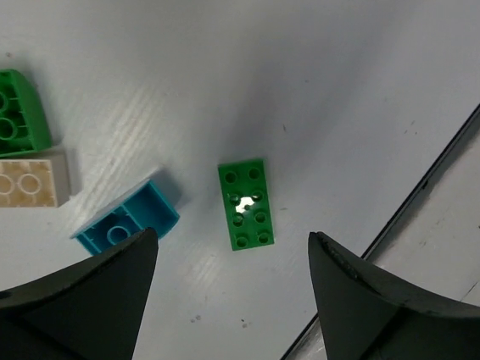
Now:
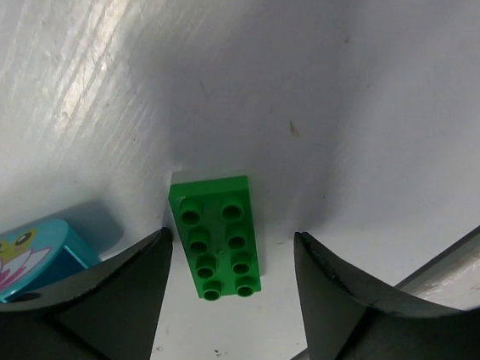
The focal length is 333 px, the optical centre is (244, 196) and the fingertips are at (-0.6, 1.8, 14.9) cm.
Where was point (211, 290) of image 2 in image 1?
[241, 237]
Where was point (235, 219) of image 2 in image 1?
[256, 179]
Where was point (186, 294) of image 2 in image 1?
[223, 248]
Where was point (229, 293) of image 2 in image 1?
[253, 241]
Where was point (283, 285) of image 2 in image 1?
[289, 245]
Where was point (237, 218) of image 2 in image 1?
[257, 179]
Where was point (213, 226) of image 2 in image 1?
[243, 184]
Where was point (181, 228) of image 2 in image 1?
[222, 184]
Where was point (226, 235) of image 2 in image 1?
[251, 192]
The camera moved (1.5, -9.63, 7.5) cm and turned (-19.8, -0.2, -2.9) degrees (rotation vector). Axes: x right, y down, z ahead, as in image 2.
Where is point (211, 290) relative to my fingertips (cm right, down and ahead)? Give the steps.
Match in image 1: (241, 237)
Lens distortion: small
Corrected for the turn = (241, 237) rotated by (19.8, 0.2, 2.9) degrees = (243, 120)
Disparity in y = 120 - 290 = -170 px
Pixels from centre = 120 - 196 = -76 px
Depth = (focal length · move down - pixels from centre · move ahead) / disparity = (333 · (-9.63) - (-76) · 7.5) / (-170) = (-3206.79 - (-570)) / (-170) = -2636.79 / (-170) = 15.5 cm
Right of the camera = (x - centre x) · depth / focal length = (211 - 244) · 15.5 / 333 = -1.5 cm
Down from the camera = (y - centre y) · depth / focal length = (290 - 196) · 15.5 / 333 = 4.4 cm
From the fingertips = (right, down, depth) - fingertips = (-1.5, 4.4, 15.5) - (-0.6, 1.8, 14.9) = (-0.9, 2.6, 0.6) cm
If I closed now, would that point be between the fingertips? no
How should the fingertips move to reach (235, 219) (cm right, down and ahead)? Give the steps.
Match in image 1: (256, 179)
Lens distortion: small
Corrected for the turn = (256, 179) rotated by (19.8, 0.2, 2.9) degrees = (262, 57)
Disparity in y = 57 - 219 = -162 px
Pixels from centre = 57 - 196 = -139 px
Depth = (focal length · move down - pixels from centre · move ahead) / disparity = (333 · (-9.63) - (-139) · 7.5) / (-162) = (-3206.79 - (-1042.5)) / (-162) = -2164.29 / (-162) = 13.4 cm
Right of the camera = (x - centre x) · depth / focal length = (235 - 244) · 13.4 / 333 = -0.4 cm
Down from the camera = (y - centre y) · depth / focal length = (219 - 196) · 13.4 / 333 = 0.9 cm
From the fingertips = (right, down, depth) - fingertips = (-0.4, 0.9, 13.4) - (-0.6, 1.8, 14.9) = (0.2, -0.9, -1.5) cm
If I closed now, would that point be between the fingertips? maybe
